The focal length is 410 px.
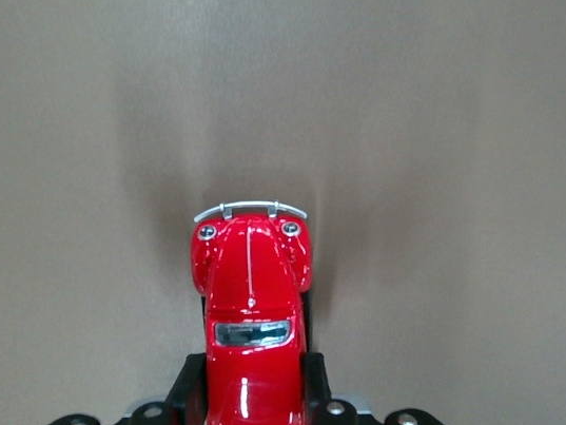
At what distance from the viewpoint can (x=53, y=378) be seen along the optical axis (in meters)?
0.18

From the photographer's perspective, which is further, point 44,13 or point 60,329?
point 60,329

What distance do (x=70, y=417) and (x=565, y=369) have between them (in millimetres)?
206

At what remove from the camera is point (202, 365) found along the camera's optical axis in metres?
0.15

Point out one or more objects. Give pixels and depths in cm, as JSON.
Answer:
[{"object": "toy", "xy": [250, 302], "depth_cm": 13.6}]

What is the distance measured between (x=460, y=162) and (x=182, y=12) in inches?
4.79

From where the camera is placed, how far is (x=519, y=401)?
0.19 metres

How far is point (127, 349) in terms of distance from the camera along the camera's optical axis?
0.17m

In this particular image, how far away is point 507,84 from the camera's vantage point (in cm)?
16.0

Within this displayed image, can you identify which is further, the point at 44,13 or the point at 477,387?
the point at 477,387

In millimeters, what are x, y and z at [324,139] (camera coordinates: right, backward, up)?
(16, -161, 29)

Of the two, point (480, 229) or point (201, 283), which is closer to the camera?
point (201, 283)

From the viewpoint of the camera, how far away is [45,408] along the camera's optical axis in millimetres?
178

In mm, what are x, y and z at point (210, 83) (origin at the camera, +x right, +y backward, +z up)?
(-27, -155, 49)

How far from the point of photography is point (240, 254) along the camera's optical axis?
138mm

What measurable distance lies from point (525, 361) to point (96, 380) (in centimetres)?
19.4

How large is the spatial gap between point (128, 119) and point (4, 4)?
57 millimetres

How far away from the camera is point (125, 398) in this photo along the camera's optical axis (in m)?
0.18
